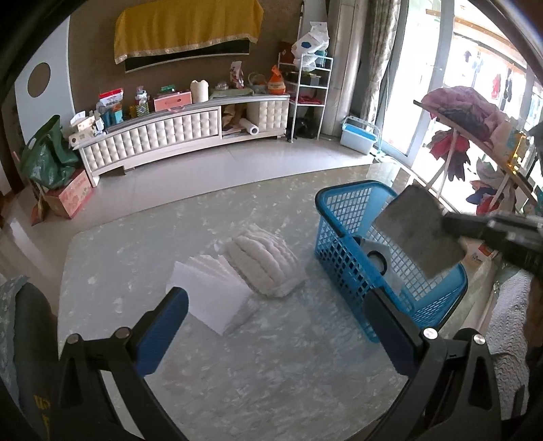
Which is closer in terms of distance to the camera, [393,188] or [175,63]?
[393,188]

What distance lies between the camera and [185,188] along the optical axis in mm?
1160

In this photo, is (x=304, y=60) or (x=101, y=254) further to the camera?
(x=304, y=60)

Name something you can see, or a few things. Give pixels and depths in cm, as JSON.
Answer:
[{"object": "blue basket", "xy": [343, 244], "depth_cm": 26.9}, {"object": "marble table", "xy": [272, 366], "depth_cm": 24.6}]

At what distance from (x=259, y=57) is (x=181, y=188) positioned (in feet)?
4.126

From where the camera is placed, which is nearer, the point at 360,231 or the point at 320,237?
the point at 320,237

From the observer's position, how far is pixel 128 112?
1001 millimetres

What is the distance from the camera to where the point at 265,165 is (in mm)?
1386

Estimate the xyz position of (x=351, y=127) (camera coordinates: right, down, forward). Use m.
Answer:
(0.726, -0.927, 1.692)

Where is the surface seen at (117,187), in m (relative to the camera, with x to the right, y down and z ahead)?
(-1.072, -0.268, 1.121)

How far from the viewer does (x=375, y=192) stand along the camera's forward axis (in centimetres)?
35.9

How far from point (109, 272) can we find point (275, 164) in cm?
126.0

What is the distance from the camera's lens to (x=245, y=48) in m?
1.183

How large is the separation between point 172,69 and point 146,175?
84.4 cm

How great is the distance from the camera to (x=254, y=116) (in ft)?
5.008

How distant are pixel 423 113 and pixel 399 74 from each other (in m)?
0.459

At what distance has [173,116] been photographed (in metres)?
1.134

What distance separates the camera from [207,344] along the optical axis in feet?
0.849
